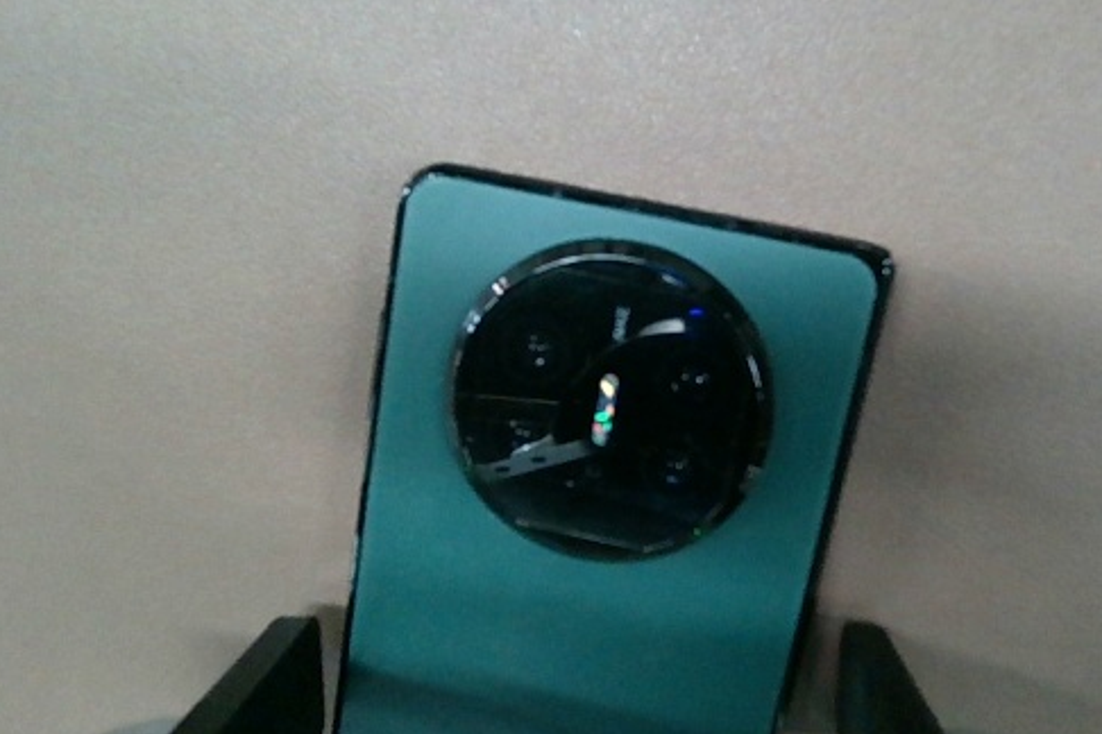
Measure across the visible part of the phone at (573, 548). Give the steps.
Physical size ~ 7.1 cm
Edge pixels: (364, 509), (809, 593)
Size in the image = sqrt((809 - 364)**2 + (593 - 509)**2) = 453 px
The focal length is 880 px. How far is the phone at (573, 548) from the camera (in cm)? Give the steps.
Distance = focal length * physical size / size in the image = 880 * 7.1 / 453 = 13.8 cm
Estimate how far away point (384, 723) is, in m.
0.145
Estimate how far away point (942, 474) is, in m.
0.137
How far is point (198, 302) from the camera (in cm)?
14.3
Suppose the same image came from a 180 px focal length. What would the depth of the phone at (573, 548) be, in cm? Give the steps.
Distance = focal length * physical size / size in the image = 180 * 7.1 / 453 = 2.8 cm
